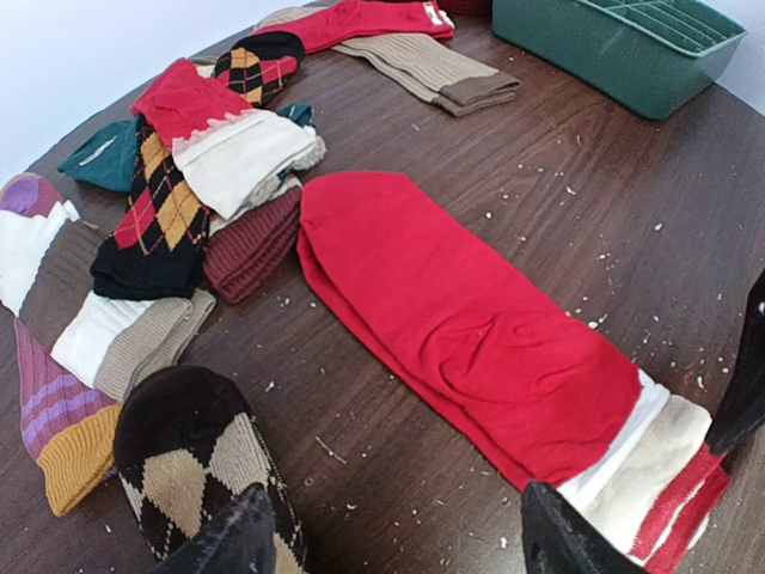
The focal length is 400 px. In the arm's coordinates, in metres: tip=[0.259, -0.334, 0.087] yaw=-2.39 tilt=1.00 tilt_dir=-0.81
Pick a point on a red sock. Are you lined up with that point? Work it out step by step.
Red sock: pixel (538, 389)
Spot straight below the gripper: (403, 513)
Gap right in the image ≈ 0.063 m
Gap up in the image ≈ 0.052 m
Image right, in the arm's axes = (cos(yaw), sin(yaw)) = (cos(-2.39), sin(-2.39)) = (-0.731, -0.683)
Image up, in the arm's axes = (-sin(yaw), cos(yaw)) = (0.683, -0.731)
Move = gap right · image right + gap up · image up = 0.063 · (-0.731, -0.683) + 0.052 · (0.683, -0.731) = (-0.011, -0.081) m
Goal = tip + move = (0.259, -0.334) + (-0.011, -0.081) = (0.248, -0.415) m
Length of the move = √((-0.011)² + (-0.081)²) = 0.082 m
Lined up (within 0.02 m)? 0.082 ≥ 0.02, so no
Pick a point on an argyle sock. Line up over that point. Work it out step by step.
Argyle sock: pixel (189, 445)
Spot straight below the gripper: (403, 513)
Gap right in the image ≈ -0.098 m
Gap up in the image ≈ 0.023 m
Image right, in the arm's axes = (cos(yaw), sin(yaw)) = (cos(-2.39), sin(-2.39)) = (-0.731, -0.683)
Image up, in the arm's axes = (-sin(yaw), cos(yaw)) = (0.683, -0.731)
Move = gap right · image right + gap up · image up = -0.098 · (-0.731, -0.683) + 0.023 · (0.683, -0.731) = (0.087, 0.050) m
Goal = tip + move = (0.259, -0.334) + (0.087, 0.050) = (0.346, -0.284) m
Length of the move = √(0.087² + 0.050²) = 0.100 m
Lined up to begin with (within 0.02 m)? 0.100 ≥ 0.02, so no
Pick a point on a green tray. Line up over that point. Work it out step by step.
Green tray: pixel (652, 54)
Spot straight below the gripper: (403, 513)
Gap right in the image ≈ 0.214 m
Gap up in the image ≈ 0.296 m
Image right, in the arm's axes = (cos(yaw), sin(yaw)) = (cos(-2.39), sin(-2.39)) = (-0.731, -0.683)
Image up, in the arm's axes = (-sin(yaw), cos(yaw)) = (0.683, -0.731)
Move = gap right · image right + gap up · image up = 0.214 · (-0.731, -0.683) + 0.296 · (0.683, -0.731) = (0.046, -0.363) m
Goal = tip + move = (0.259, -0.334) + (0.046, -0.363) = (0.305, -0.697) m
Length of the move = √(0.046² + (-0.363)²) = 0.366 m
Lined up to begin with (within 0.02 m)? 0.366 ≥ 0.02, so no
